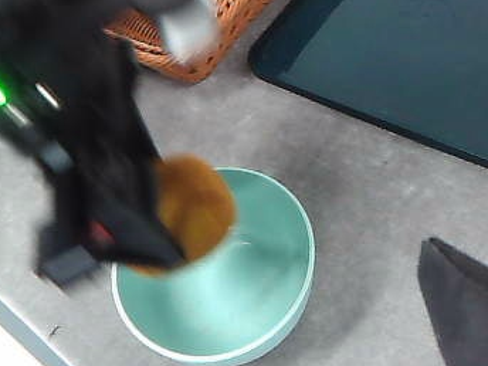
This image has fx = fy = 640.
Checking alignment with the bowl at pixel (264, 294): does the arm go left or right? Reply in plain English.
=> My answer: right.
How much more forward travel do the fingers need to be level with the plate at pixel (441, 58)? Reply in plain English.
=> That'd be 13.4 in.
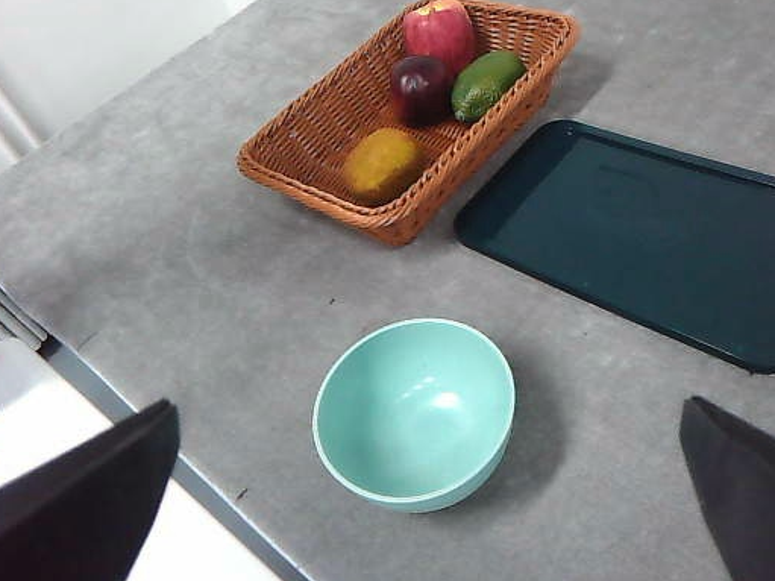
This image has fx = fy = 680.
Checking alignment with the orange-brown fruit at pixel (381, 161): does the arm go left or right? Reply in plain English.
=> My answer: left.
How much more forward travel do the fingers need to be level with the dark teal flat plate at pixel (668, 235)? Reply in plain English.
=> That'd be 14.5 in.
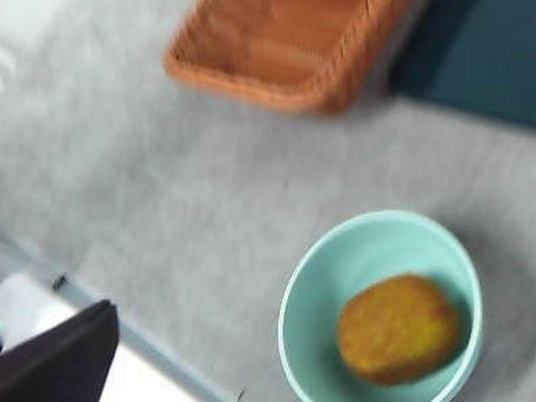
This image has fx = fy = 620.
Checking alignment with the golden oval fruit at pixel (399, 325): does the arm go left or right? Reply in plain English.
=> My answer: right.
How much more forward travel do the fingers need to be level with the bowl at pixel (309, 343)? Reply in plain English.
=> That'd be 7.9 in.
